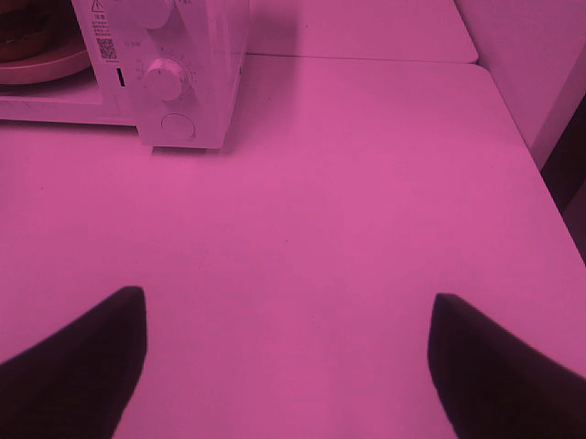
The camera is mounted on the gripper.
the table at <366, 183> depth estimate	20.0in
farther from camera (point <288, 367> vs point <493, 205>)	Point <493, 205>
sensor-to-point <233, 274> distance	16.5in
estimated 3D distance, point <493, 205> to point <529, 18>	10.0in
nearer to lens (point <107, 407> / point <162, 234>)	Point <107, 407>
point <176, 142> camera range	20.2in
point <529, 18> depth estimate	22.2in
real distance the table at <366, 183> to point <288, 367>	8.9in
